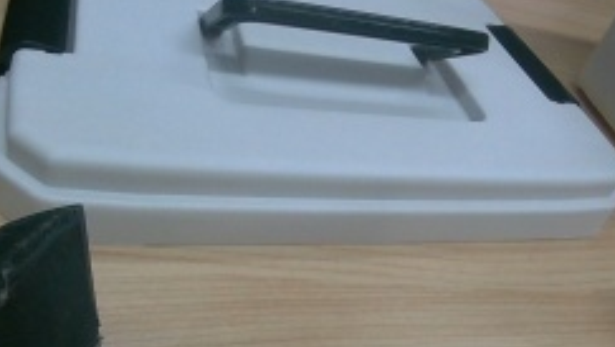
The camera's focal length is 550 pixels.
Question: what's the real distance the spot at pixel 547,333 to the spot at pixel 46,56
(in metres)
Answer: It comes to 0.189 metres.

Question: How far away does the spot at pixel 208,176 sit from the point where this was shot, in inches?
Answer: About 6.4 inches from the camera.

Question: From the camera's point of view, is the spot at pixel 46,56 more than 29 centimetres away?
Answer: No.

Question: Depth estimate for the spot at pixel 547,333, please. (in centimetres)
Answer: It's about 18.4 centimetres away.

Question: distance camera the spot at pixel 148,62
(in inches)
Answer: 7.5 inches from the camera.

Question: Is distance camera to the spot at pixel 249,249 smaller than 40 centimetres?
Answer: Yes.

